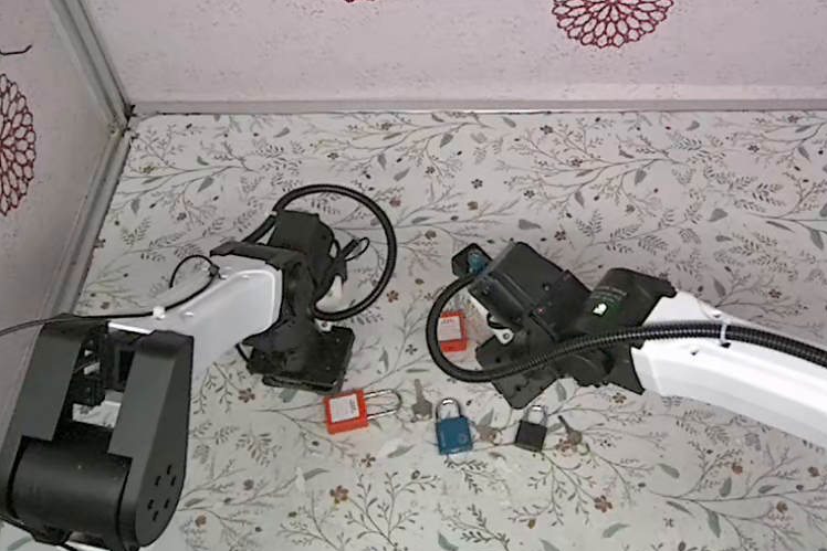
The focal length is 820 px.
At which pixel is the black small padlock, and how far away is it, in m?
(533, 437), 0.915 m
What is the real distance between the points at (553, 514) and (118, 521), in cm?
50.6
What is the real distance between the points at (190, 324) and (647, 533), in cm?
54.8
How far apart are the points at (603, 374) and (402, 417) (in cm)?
40.2
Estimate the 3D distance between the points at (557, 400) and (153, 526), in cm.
53.5
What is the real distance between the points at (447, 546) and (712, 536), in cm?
27.5
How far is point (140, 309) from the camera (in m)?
0.557
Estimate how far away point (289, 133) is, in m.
1.212
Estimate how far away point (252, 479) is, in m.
0.888
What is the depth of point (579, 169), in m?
1.167
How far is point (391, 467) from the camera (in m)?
0.897
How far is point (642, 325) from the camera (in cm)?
57.8
